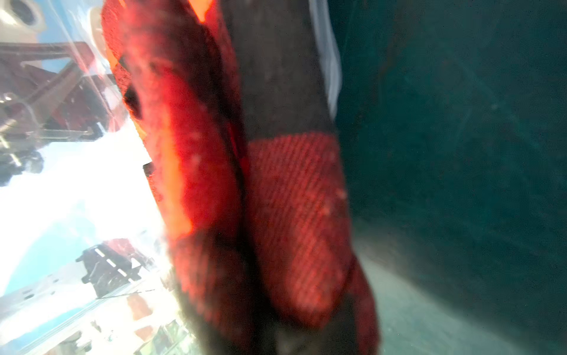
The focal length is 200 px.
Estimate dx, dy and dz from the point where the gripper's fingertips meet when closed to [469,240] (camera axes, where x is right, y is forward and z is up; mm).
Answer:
(59, -32, 29)

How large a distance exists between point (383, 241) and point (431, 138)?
0.044 m

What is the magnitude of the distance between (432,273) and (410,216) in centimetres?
2.3

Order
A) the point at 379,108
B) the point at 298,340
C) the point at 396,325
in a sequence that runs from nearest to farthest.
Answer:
the point at 298,340
the point at 379,108
the point at 396,325

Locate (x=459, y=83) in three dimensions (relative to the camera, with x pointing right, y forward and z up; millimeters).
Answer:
(48, 54, 22)

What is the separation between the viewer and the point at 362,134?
0.075 m

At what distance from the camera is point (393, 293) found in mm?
89

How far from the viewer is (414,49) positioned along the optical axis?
0.058m

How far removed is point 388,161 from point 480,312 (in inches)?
2.24

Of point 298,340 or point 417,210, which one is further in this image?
point 417,210

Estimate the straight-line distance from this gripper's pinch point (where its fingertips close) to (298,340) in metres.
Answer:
0.049

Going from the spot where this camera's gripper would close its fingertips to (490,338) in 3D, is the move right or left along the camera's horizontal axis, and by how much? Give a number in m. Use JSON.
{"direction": "right", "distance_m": 0.071}

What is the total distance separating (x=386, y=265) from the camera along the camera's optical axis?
3.44 inches

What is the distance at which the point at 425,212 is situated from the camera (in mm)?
70

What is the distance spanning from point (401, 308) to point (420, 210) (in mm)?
49

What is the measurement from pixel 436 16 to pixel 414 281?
8.6 cm

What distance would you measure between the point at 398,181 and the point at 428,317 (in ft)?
0.186

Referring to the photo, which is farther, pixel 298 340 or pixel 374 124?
pixel 374 124

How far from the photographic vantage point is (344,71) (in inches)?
2.82

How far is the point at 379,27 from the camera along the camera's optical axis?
60 millimetres

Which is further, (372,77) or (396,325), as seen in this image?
(396,325)

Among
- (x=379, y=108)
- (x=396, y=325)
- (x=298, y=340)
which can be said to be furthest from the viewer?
(x=396, y=325)

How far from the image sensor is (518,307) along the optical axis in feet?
0.200

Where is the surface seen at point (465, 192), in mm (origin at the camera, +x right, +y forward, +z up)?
(56, 60, -6)

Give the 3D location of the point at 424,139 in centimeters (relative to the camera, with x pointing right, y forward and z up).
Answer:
(4.5, 6.3, 0.9)

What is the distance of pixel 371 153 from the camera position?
0.075 metres
